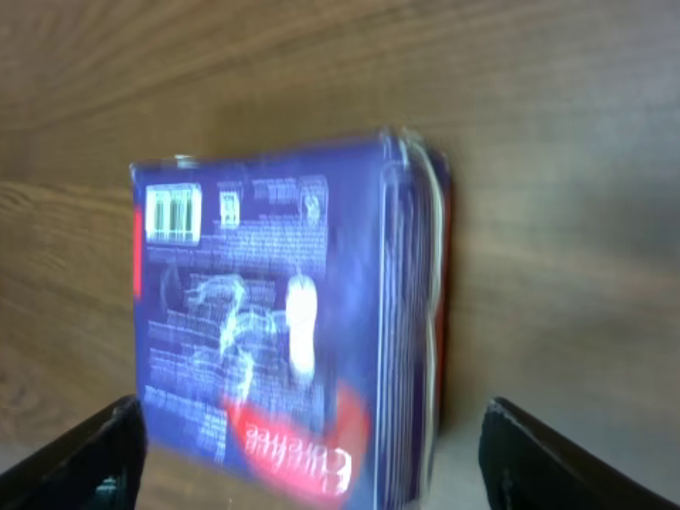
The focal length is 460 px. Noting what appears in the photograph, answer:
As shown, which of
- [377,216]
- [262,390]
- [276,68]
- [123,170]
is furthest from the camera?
[123,170]

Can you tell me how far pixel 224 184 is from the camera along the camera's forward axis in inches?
6.36

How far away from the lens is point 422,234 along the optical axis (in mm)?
142

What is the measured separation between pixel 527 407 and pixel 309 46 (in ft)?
0.562

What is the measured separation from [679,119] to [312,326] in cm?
12.6

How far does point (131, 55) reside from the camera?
10.39 inches

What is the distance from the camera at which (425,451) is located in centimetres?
15.4

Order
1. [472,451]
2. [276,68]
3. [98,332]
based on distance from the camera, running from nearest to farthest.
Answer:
[472,451], [276,68], [98,332]

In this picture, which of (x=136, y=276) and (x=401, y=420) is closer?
(x=401, y=420)

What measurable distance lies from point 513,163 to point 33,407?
1.250 feet

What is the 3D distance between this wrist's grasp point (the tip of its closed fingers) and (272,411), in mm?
64

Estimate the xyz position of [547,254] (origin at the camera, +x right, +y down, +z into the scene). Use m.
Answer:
(0.070, 0.000, 0.161)

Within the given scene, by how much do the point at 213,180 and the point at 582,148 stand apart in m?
0.126

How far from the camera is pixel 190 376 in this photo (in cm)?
17.4

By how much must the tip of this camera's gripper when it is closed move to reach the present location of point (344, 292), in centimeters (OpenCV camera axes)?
(0.8, -2.3, 4.5)

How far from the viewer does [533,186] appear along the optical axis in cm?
16.2

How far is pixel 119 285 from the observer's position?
280mm

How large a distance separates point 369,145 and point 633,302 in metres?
0.097

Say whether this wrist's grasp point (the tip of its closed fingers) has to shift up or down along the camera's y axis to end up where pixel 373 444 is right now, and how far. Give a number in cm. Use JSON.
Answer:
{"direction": "down", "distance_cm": 2.3}

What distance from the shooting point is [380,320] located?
137 millimetres

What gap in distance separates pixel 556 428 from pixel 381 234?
9.4 cm

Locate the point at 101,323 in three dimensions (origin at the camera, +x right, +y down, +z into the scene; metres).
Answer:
(-0.157, 0.045, 0.291)

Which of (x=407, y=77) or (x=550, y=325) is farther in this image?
(x=407, y=77)

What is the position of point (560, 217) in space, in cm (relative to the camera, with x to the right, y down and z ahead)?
(7.4, -1.3, 15.9)

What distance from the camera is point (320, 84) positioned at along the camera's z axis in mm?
201

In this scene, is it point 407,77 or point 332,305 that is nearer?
point 332,305

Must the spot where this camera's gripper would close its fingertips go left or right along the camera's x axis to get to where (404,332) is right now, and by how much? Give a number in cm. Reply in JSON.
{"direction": "right", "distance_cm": 2.5}
